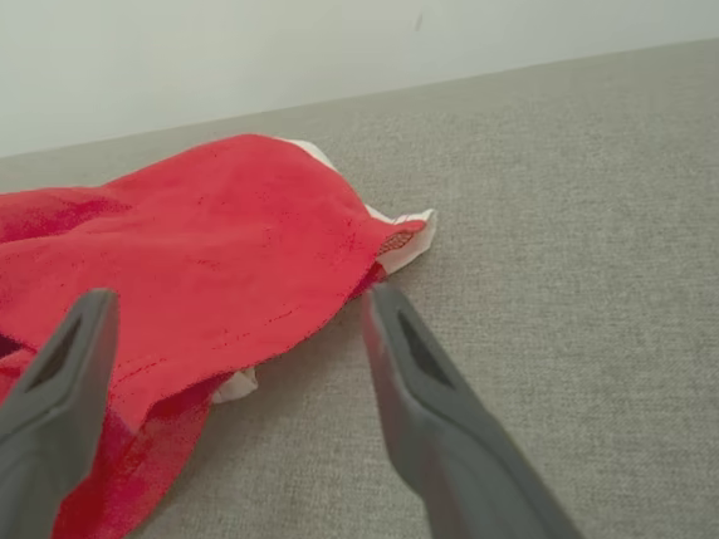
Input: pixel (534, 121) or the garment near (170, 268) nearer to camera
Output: garment near (170, 268)
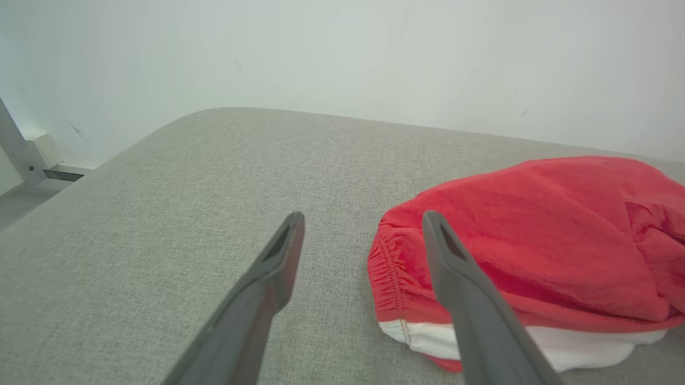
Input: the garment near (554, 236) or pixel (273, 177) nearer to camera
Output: garment near (554, 236)
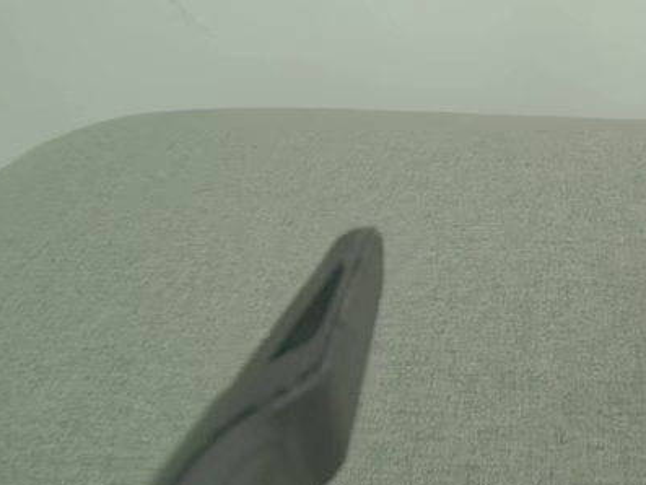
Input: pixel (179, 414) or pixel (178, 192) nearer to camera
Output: pixel (179, 414)
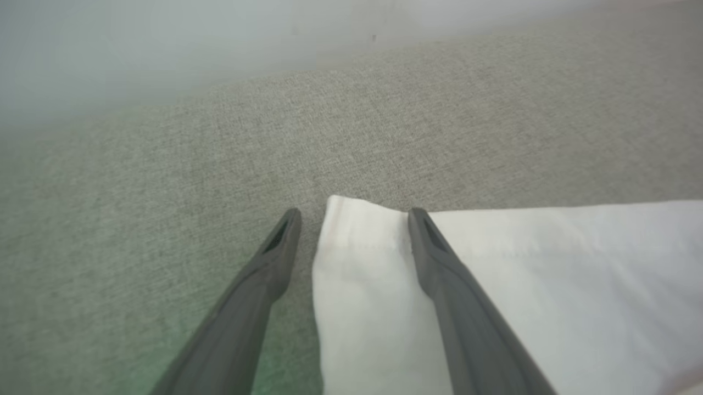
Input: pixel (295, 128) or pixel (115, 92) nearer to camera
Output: pixel (295, 128)
